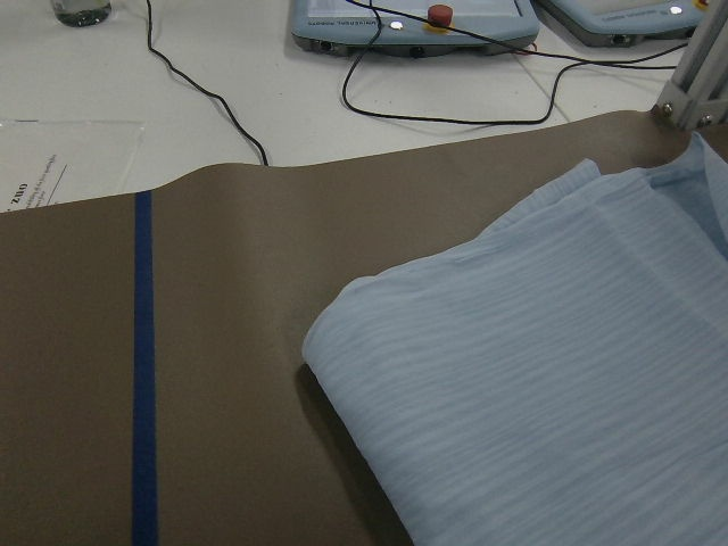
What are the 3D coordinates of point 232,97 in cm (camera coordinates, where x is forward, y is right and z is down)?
(58.4, -14.6, -19.7)

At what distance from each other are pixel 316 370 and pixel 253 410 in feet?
0.116

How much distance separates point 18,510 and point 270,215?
18.9cm

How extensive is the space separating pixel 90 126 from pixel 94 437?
41.7 cm

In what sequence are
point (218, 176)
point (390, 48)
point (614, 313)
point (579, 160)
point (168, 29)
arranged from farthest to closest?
1. point (168, 29)
2. point (390, 48)
3. point (579, 160)
4. point (218, 176)
5. point (614, 313)

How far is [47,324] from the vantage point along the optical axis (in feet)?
0.880

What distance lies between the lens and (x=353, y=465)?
228mm

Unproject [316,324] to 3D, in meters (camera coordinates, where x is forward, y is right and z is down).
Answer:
(0.245, -0.022, 0.023)

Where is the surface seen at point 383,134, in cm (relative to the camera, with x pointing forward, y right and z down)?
(54.6, 2.0, -14.6)

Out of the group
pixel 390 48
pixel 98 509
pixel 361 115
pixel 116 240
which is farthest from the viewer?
pixel 390 48

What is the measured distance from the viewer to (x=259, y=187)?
33.4 centimetres

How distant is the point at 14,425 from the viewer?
0.770 feet

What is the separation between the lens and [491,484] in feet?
0.729

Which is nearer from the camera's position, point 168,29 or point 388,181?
point 388,181

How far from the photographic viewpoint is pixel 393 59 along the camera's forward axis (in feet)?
2.081

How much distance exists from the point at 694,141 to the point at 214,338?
0.318m

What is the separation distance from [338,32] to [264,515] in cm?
55.1

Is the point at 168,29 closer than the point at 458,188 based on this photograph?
No

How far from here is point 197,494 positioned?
0.218m

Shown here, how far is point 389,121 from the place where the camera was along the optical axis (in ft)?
1.836

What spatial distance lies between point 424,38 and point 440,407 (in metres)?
0.501

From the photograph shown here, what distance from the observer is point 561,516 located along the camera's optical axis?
21.5 centimetres

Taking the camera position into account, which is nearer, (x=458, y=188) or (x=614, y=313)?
(x=614, y=313)
